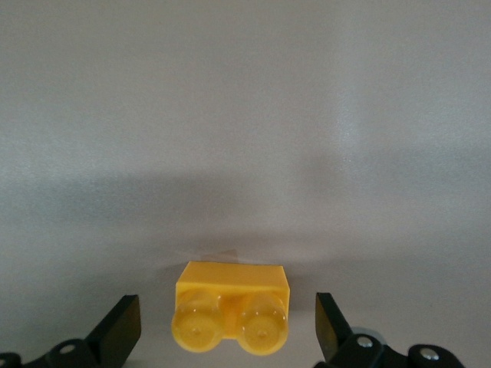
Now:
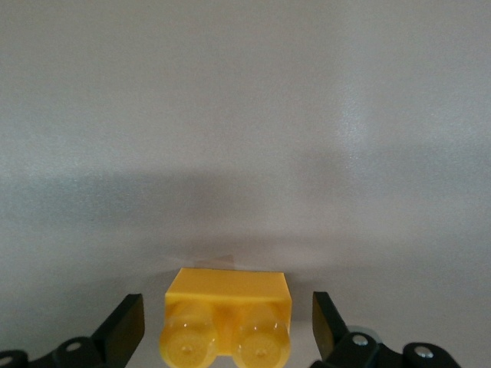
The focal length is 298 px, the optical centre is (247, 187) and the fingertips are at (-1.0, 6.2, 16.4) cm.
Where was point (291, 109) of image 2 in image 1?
[289, 116]
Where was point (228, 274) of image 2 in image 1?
[232, 267]
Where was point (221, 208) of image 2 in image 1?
[225, 207]
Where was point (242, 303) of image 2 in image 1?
[245, 291]
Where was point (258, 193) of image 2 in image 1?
[260, 193]
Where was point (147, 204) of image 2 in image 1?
[158, 203]
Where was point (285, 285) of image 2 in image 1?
[283, 276]
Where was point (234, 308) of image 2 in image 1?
[238, 296]
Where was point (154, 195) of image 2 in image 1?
[164, 194]
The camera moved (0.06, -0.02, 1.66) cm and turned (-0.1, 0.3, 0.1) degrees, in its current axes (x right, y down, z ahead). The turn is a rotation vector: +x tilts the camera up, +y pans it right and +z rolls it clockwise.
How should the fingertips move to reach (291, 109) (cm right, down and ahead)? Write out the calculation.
In image 1: (289, 116)
Lens distortion: small
Without the rotation = (289, 116) rotated by (0.1, -0.3, -0.1) degrees = (287, 115)
Parallax in y = 115 - 109 = 6 px, too small to triangulate
Estimated depth ≈ 17.4 cm
Right of the camera = (x - centre x) × depth / focal length = (291 - 247) × 17.4 / 298 = 2.6 cm
Down from the camera = (y - centre y) × depth / focal length = (109 - 187) × 17.4 / 298 = -4.6 cm
From the fingertips = (right, down, depth) - fingertips = (2.6, -4.6, 17.4) - (-1.0, 6.2, 16.4) = (3.6, -10.8, 1.0) cm
Is that point where the fingertips would close? no
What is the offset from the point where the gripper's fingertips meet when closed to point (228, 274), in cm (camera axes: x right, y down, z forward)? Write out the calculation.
In image 1: (232, 267)
Lens distortion: small
Without the rotation = (232, 267) rotated by (0.1, -0.3, -0.1) degrees = (231, 266)
Parallax in y = 266 - 274 = -8 px, too small to triangulate
Estimated depth ≈ 17.3 cm
Right of the camera = (x - centre x) × depth / focal length = (228 - 247) × 17.3 / 298 = -1.1 cm
Down from the camera = (y - centre y) × depth / focal length = (274 - 187) × 17.3 / 298 = 5.1 cm
From the fingertips = (right, down, depth) - fingertips = (-1.1, 5.1, 17.3) - (-1.0, 6.2, 16.4) = (-0.1, -1.1, 0.9) cm
Is that point where the fingertips would close? maybe
